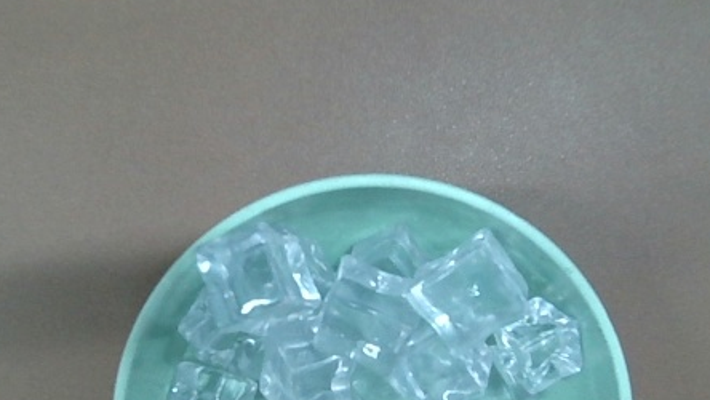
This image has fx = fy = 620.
- Tell me if the ice at [538, 349] would slide into a 2 inches opening without touching the sides. Write 1 for yes and 0 for no.
- 1
